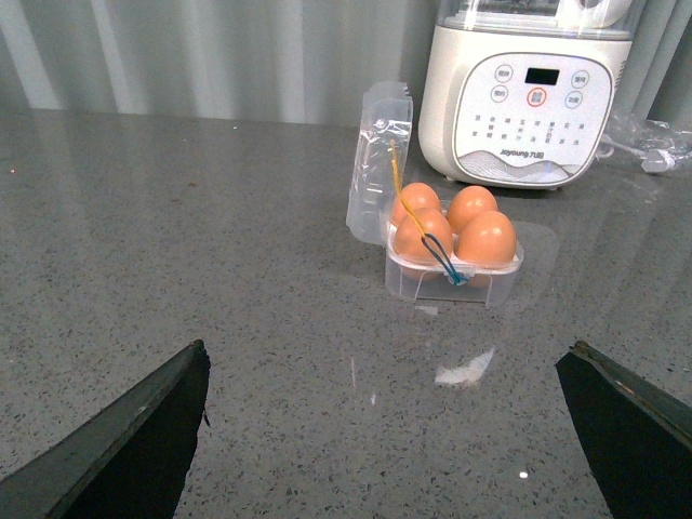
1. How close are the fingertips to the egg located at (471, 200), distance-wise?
Estimated at 26.2 centimetres.
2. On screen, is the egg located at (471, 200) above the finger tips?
Yes.
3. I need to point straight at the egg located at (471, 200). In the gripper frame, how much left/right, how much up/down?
It's 9.0 centimetres to the right and 5.4 centimetres down.
